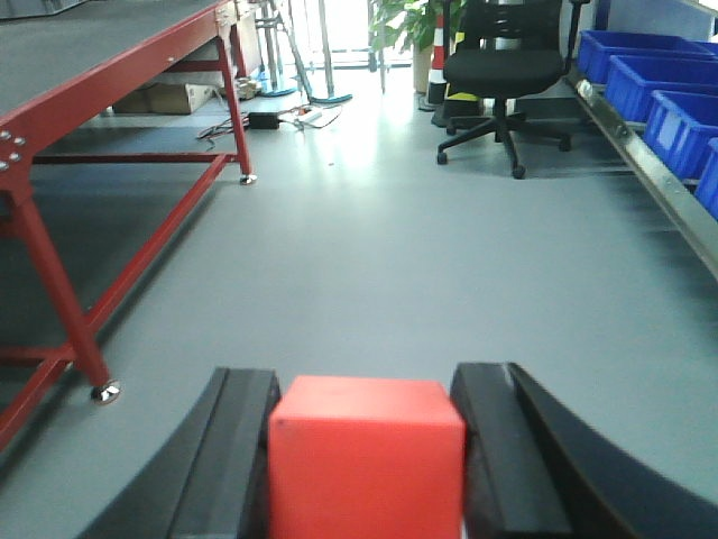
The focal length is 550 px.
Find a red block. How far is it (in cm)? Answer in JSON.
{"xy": [367, 449], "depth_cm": 9.0}
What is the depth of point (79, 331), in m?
1.40
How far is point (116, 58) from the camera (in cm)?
153.3
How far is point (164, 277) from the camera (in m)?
1.97
